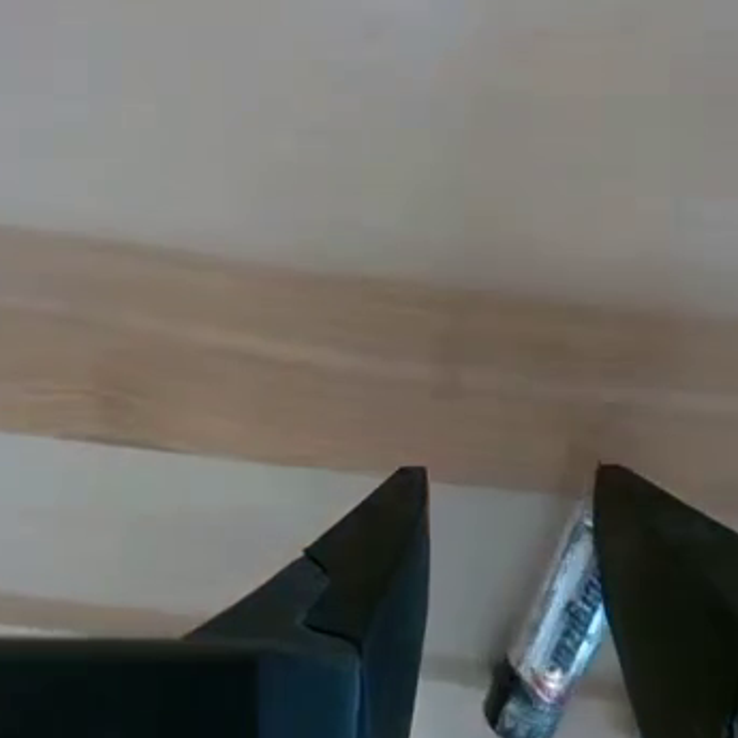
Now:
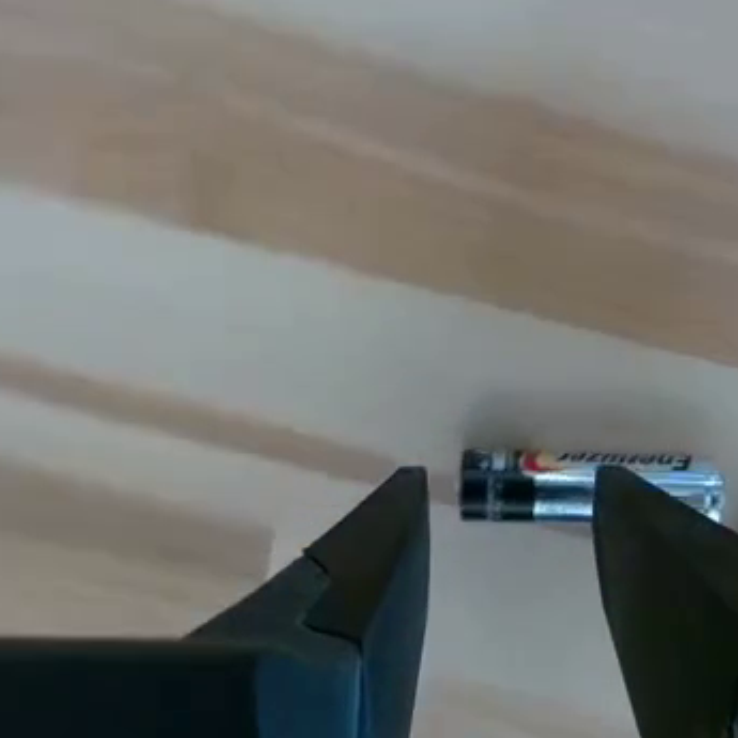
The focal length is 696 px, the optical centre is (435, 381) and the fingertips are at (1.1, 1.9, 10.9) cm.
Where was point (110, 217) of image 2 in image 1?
[28, 442]
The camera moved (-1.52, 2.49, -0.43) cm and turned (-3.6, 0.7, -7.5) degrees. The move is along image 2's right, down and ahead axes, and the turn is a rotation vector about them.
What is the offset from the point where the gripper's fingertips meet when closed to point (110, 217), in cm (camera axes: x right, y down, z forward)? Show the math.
Match in image 1: (28, 442)
Lens distortion: small
With the camera's turn undone = (28, 442) rotated by (3.6, -0.7, 7.5) degrees = (15, 344)
Shift in y = 344 - 217 = 127 px
Pixels from centre = 344 - 381 = -37 px
Depth = (focal length · move down - pixels from centre · move ahead) / shift = (696 · 2.49 - (-37) · (-0.43)) / 127 = (1733.04 - 15.91) / 127 = 1717.13 / 127 = 13.5 cm
Right of the camera = (x - centre x) · depth / focal length = (110 - 435) · 13.5 / 696 = -6.3 cm
Down from the camera = (y - centre y) · depth / focal length = (217 - 381) · 13.5 / 696 = -3.2 cm
Offset = (right, down, depth) - fingertips = (-6.3, -3.2, 13.5) - (1.1, 1.9, 10.9) = (-7.4, -5.1, 2.6) cm
Between the fingers? no
